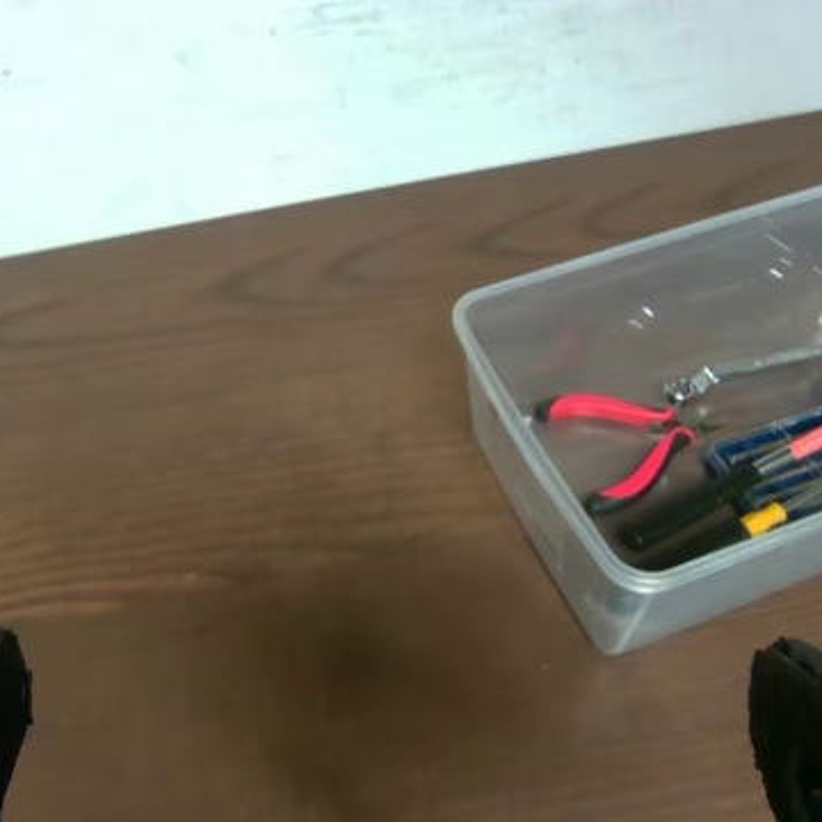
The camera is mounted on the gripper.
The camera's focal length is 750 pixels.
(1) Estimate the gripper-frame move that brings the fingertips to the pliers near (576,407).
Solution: 111 millimeters right, 120 millimeters down, 332 millimeters forward.
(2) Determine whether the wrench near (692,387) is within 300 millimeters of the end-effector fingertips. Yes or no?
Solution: No.
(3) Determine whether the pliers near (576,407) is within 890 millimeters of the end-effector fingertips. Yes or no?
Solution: Yes.
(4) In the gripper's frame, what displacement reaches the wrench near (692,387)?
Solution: 187 millimeters right, 115 millimeters down, 350 millimeters forward.
